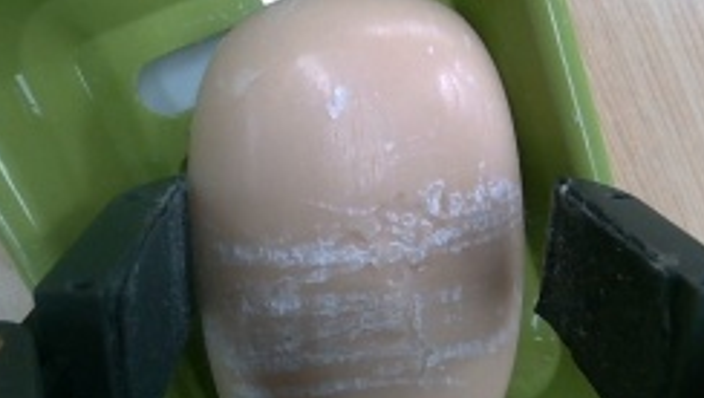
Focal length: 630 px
The surface at (238,183) lies at roughly 7.8 centimeters from the camera.
The surface at (460,237) lies at roughly 8.1 centimeters from the camera.
The surface at (111,12) lies at roughly 10.4 centimeters from the camera.
The surface at (402,263) lies at roughly 8.0 centimeters from the camera.
The surface at (122,263) lies at roughly 6.7 centimeters from the camera.
